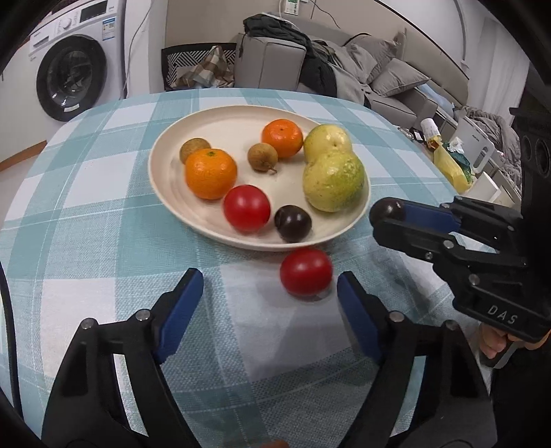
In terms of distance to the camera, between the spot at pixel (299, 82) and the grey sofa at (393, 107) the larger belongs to the grey sofa at (393, 107).
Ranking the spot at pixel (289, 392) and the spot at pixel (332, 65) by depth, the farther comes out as the spot at pixel (332, 65).
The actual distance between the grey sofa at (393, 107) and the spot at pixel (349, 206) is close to 49.8 in.
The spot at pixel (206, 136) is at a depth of 8.2 in.
